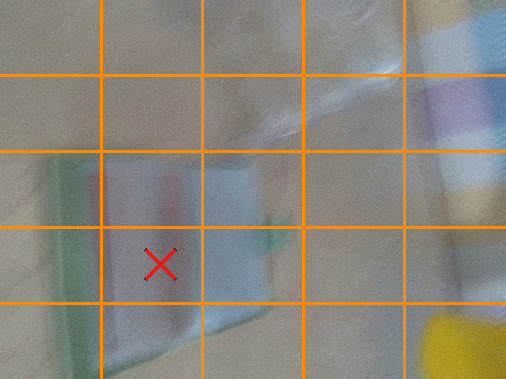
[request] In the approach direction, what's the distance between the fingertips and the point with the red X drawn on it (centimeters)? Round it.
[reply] About 12 centimeters
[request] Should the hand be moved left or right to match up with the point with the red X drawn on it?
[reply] Left
